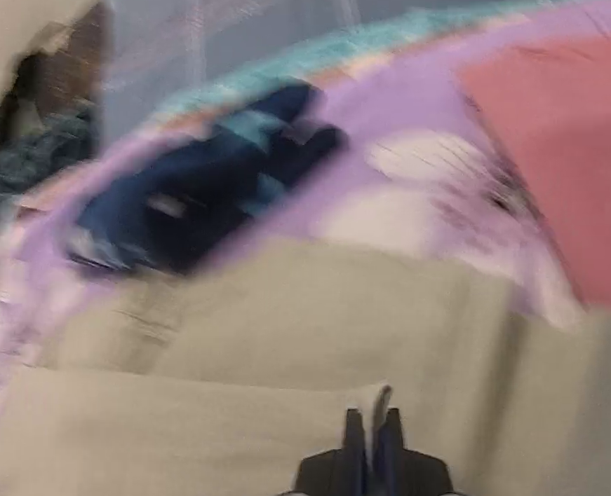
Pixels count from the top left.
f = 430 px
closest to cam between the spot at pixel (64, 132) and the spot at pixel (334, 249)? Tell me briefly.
the spot at pixel (334, 249)

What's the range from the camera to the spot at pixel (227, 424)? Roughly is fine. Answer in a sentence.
The camera is 8 inches from the spot at pixel (227, 424).

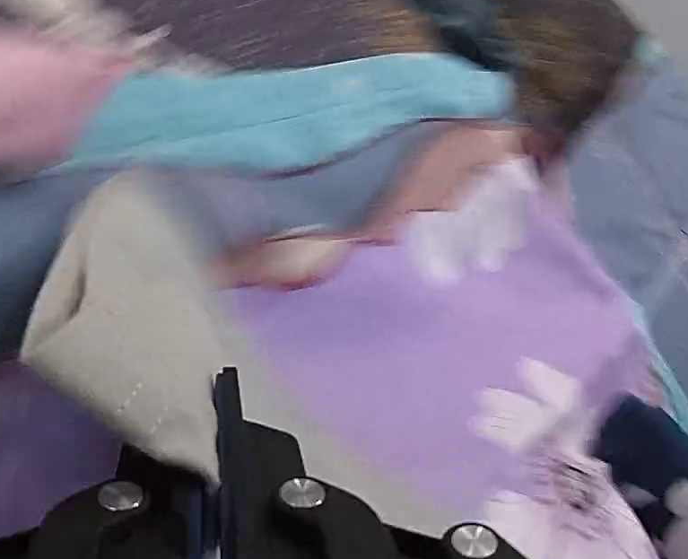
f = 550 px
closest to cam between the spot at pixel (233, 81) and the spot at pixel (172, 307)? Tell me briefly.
the spot at pixel (172, 307)

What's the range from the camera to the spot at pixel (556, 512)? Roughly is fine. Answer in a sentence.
The camera is 12 inches from the spot at pixel (556, 512).

